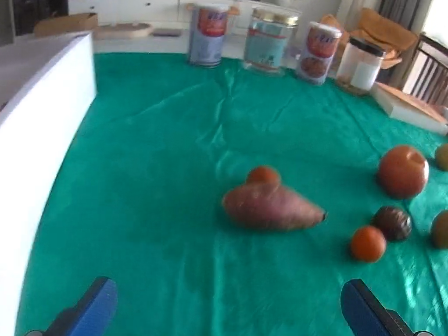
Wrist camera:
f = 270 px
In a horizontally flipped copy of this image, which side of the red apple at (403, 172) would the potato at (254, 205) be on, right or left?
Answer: right
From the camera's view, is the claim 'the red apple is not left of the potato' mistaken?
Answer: no
